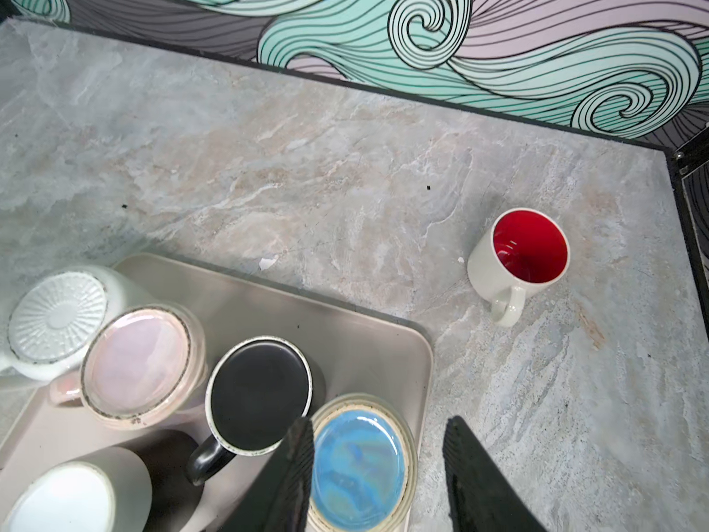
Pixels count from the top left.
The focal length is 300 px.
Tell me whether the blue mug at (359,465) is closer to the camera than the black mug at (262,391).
Yep
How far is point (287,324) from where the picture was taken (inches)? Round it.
14 inches from the camera.
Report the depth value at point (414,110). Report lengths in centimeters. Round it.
It's roughly 49 centimeters from the lens.
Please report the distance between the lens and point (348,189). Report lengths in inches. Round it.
I'd estimate 17 inches.
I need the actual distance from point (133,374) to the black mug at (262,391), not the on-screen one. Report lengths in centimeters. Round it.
Just about 9 centimeters.
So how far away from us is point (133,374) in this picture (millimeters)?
Depth: 225 millimeters.
